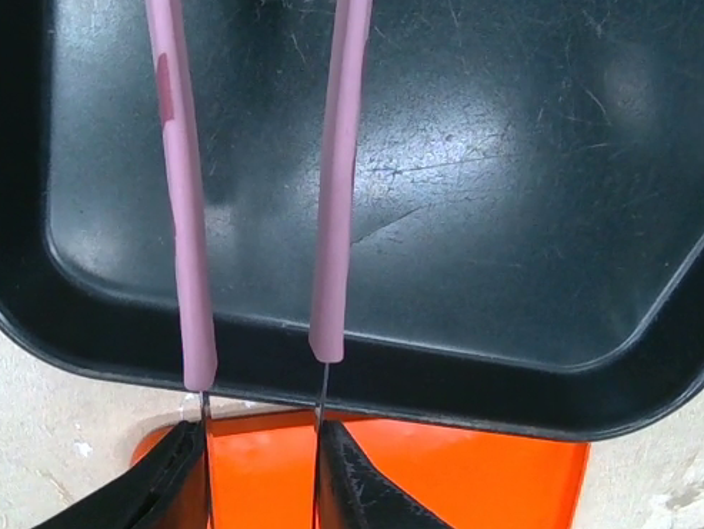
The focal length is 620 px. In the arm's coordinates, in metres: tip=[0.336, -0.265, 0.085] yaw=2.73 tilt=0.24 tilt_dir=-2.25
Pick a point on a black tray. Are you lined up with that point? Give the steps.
Black tray: at (626, 147)
Going straight down, the gripper lands at: (259, 288)
Gap right in the picture ≈ 0.111 m
Gap up in the picture ≈ 0.046 m
Picture right, in the arm's axes = (cos(yaw), sin(yaw)) = (cos(2.73), sin(2.73)) = (-0.916, 0.400)
Picture up, in the arm's axes = (-sin(yaw), cos(yaw)) = (-0.400, -0.916)
Move = gap right × picture right + gap up × picture up = 0.111 × (-0.916, 0.400) + 0.046 × (-0.400, -0.916) = (-0.120, 0.002) m
Target = tip + move = (0.336, -0.265) + (-0.120, 0.002) = (0.216, -0.263) m
Length of the move = √((-0.120)² + 0.002²) = 0.120 m
Lined up (within 0.02 m)? 0.120 ≥ 0.02, so no
